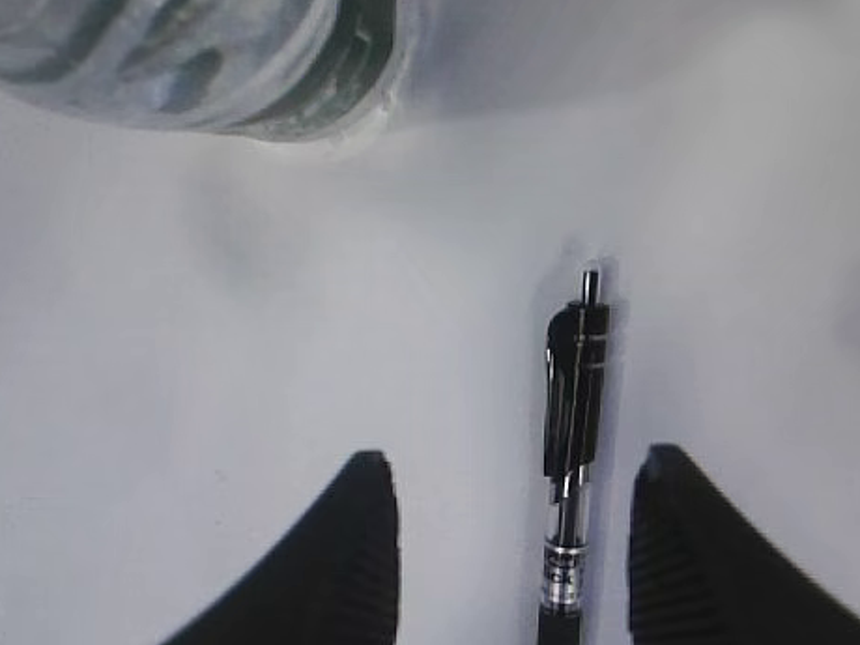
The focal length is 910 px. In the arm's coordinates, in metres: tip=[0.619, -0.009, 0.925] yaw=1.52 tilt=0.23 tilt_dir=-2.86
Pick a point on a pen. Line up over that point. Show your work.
Pen: at (578, 328)
Where the gripper would land: (536, 275)
Gap right in the image ≈ 0.011 m
Gap up in the image ≈ -0.011 m
Image right, in the arm's axes = (cos(yaw), sin(yaw)) = (cos(1.52), sin(1.52)) = (0.051, 0.999)
Image up, in the arm's axes = (-sin(yaw), cos(yaw)) = (-0.999, 0.051)
Move = gap right × image right + gap up × image up = 0.011 × (0.051, 0.999) + (-0.011) × (-0.999, 0.051) = (0.012, 0.010) m
Target = tip + move = (0.619, -0.009) + (0.012, 0.010) = (0.631, 0.001) m
Length of the move = √(0.012² + 0.010²) = 0.016 m
Lined up to begin with (within 0.02 m)? 0.016 < 0.02, so yes
